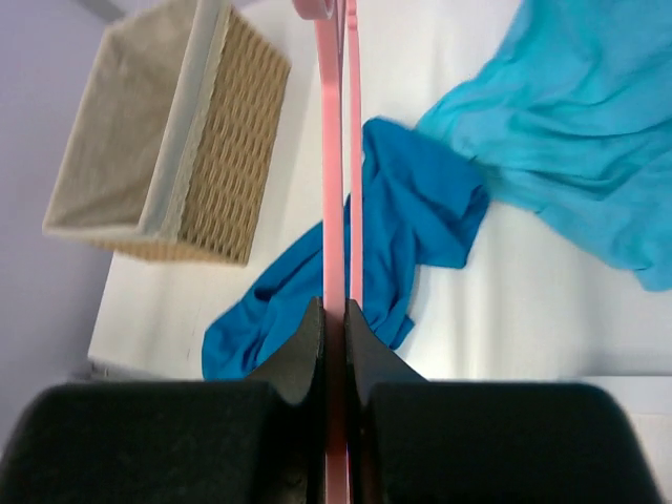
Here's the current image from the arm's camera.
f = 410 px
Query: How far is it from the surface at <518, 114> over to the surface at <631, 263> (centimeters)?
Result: 17.4 centimetres.
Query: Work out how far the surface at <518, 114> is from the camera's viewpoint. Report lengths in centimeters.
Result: 40.7 centimetres.
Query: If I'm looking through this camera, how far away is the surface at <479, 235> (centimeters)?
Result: 44.1 centimetres.
